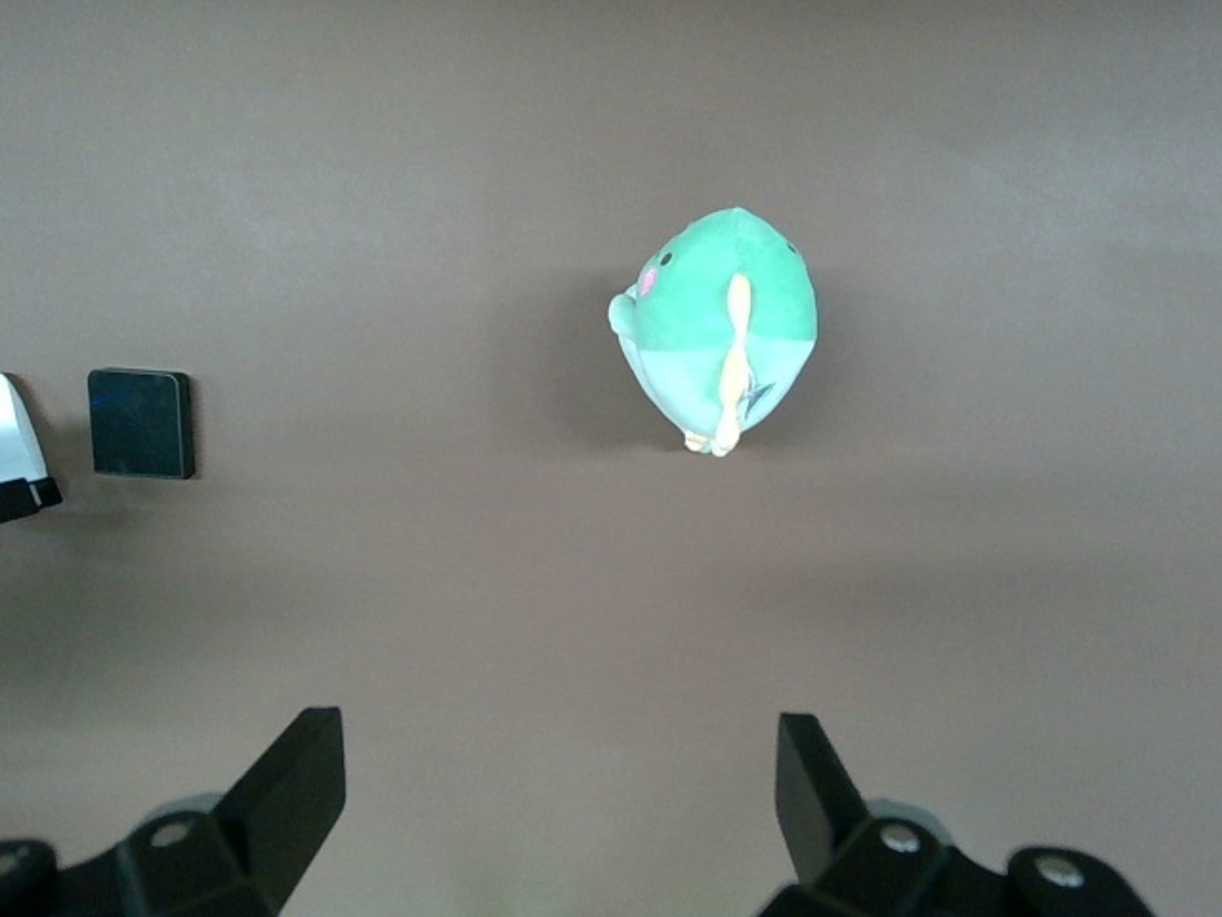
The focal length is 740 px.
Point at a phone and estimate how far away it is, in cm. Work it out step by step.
Position in the image: (144, 423)
Edges: (141, 369), (141, 476)
Apparent span = 476 - 369 = 107 px
Actual span ≈ 8.6 cm
Distance = focal length * actual span / apparent span = 740 * 8.6 / 107 = 59.5 cm
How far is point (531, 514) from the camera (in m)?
0.598
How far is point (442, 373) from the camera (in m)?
0.577
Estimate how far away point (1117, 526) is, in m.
0.589
